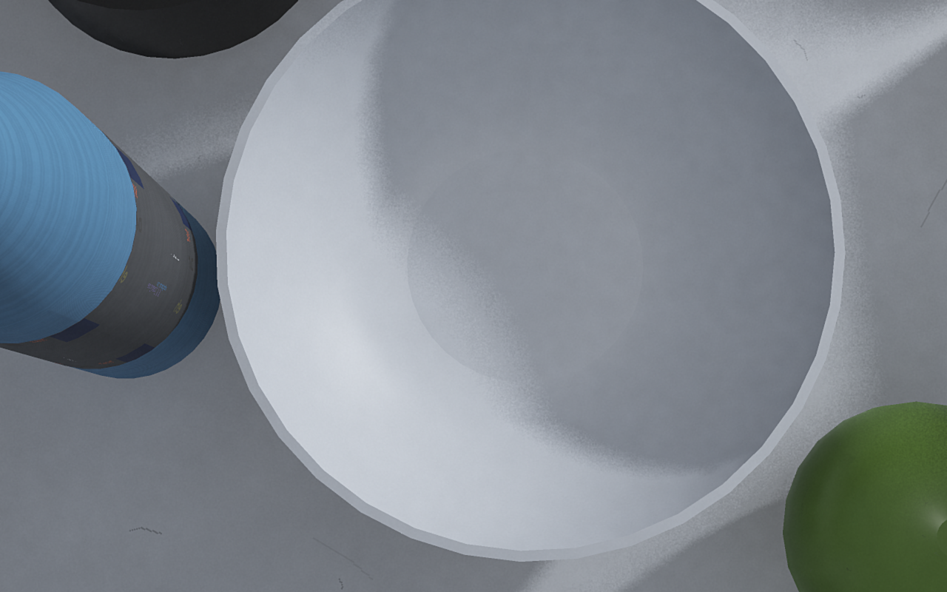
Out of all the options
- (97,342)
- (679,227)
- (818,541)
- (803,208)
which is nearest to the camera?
(97,342)

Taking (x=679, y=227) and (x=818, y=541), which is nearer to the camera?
(x=818, y=541)

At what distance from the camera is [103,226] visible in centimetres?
31.6

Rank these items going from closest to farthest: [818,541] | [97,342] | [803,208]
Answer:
[97,342], [818,541], [803,208]

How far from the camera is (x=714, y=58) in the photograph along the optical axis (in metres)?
0.43

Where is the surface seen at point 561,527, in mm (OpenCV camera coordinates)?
(25, 67, 410)

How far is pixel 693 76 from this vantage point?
0.44m

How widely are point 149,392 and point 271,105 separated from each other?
10.2cm

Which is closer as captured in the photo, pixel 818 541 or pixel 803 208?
pixel 818 541

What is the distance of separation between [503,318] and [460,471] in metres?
0.05

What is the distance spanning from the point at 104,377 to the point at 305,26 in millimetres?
131

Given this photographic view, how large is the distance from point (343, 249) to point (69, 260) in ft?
0.47

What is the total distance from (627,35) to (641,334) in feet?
0.30

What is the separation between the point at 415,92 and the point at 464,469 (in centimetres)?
11.9

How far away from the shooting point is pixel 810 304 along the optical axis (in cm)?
41.5

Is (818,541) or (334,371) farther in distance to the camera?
(334,371)

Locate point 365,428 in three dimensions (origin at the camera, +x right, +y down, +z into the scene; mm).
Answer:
(-33, 40, 427)

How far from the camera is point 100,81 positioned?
46.4 cm

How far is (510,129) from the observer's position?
45.6 cm

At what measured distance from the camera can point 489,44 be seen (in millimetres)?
445

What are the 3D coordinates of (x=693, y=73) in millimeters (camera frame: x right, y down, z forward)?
(67, -68, 436)

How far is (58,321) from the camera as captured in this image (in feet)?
1.08

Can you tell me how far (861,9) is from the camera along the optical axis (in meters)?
0.47
